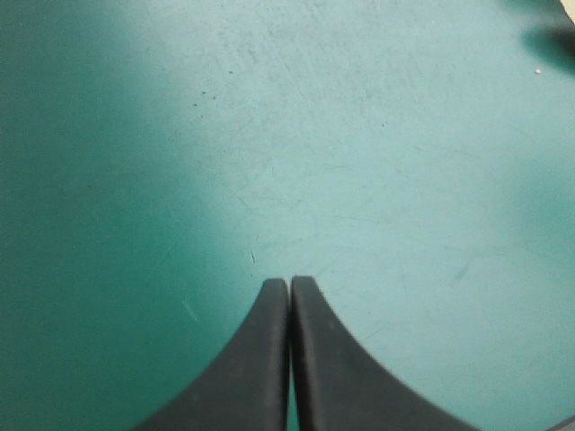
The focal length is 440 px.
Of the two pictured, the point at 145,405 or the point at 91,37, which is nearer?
the point at 145,405

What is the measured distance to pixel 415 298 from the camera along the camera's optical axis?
0.981 ft

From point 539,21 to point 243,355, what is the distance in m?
0.417

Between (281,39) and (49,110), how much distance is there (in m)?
0.203

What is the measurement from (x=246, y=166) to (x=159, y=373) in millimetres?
156

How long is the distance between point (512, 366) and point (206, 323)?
7.74 inches

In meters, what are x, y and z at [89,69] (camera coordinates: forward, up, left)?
(0.386, 0.107, 0.167)

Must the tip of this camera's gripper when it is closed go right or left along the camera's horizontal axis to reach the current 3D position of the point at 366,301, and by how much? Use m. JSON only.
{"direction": "right", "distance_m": 0.054}

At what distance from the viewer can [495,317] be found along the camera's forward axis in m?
0.292

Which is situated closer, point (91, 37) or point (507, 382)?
point (507, 382)

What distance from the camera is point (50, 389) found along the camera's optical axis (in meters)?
0.286

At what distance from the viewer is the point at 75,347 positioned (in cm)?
29.6

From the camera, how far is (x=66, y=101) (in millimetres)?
374

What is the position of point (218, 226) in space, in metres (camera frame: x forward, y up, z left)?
(0.325, -0.024, 0.048)

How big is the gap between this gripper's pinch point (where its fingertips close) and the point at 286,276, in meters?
0.190

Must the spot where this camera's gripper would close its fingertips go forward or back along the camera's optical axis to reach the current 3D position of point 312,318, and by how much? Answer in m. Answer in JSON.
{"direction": "back", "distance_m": 0.027}

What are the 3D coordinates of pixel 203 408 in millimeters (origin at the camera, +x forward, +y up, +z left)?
(64, -31, 11)

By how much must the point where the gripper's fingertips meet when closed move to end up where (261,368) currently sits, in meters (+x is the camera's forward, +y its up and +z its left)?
(-0.045, 0.002, 0.005)

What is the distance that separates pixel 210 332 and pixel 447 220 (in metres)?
0.183

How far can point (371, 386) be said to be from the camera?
0.225 feet

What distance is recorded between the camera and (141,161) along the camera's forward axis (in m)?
0.349

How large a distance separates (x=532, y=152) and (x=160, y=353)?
303mm

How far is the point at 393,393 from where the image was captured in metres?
0.067

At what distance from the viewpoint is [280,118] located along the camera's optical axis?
1.177 ft
